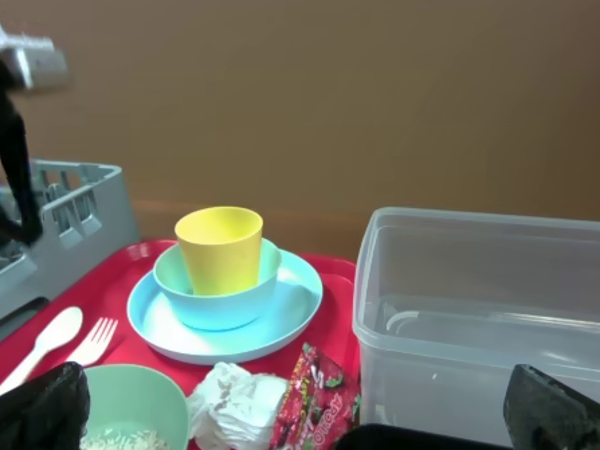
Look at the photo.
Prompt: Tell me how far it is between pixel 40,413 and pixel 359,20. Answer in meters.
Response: 0.544

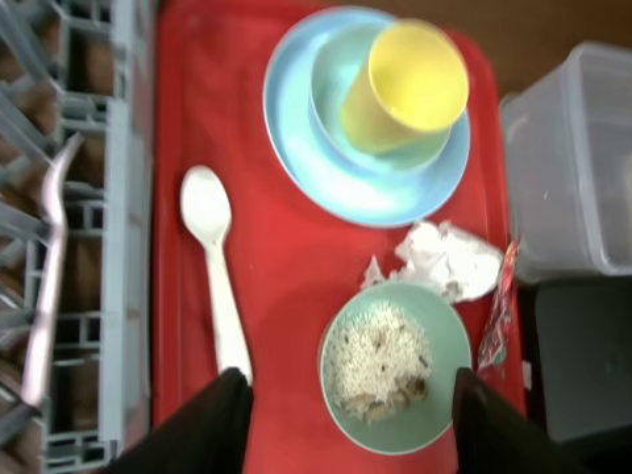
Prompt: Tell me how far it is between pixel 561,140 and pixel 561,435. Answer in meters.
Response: 0.273

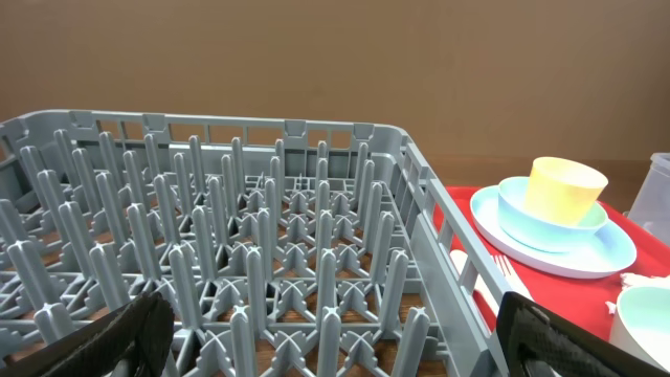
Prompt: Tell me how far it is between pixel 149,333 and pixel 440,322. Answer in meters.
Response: 0.251

